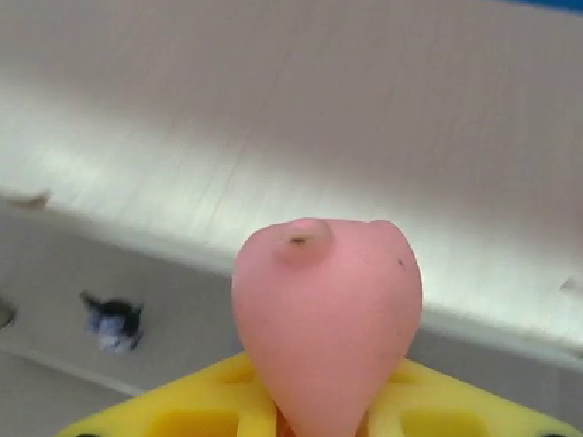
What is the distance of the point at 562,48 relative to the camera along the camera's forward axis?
0.28 metres

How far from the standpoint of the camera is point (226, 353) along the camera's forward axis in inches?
19.13

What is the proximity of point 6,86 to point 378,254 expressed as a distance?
0.25 m

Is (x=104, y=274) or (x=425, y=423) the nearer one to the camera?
(x=425, y=423)

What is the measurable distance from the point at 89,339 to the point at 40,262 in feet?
0.32

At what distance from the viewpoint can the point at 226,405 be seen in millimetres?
74

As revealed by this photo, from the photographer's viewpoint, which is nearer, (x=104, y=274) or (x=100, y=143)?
(x=100, y=143)

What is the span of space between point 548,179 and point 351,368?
0.617ft

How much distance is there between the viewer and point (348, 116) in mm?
252

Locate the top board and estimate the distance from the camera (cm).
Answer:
(217, 106), 25.7 cm

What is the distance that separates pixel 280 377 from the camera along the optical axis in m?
0.08

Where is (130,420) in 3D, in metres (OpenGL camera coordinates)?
(-0.020, -0.025, -0.070)

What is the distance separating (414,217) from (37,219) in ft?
0.52

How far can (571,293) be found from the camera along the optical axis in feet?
0.67

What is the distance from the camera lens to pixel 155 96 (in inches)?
10.26

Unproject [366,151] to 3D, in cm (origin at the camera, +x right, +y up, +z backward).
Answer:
(3.3, 3.0, -24.1)

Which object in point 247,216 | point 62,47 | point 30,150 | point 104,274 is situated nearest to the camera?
point 247,216

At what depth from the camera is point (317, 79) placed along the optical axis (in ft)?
0.87
